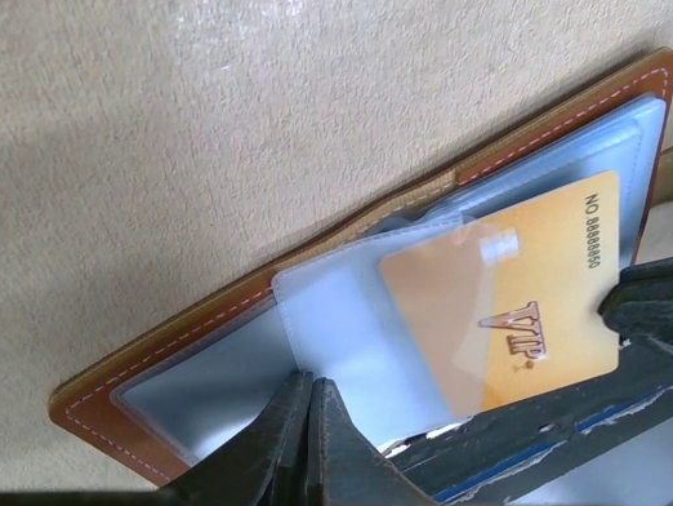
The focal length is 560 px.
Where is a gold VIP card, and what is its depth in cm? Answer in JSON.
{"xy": [502, 287], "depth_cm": 13.7}
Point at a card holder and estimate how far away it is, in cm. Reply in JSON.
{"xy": [84, 412], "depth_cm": 11.9}
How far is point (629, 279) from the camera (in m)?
0.14
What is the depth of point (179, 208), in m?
0.10
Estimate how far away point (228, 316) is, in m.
0.12
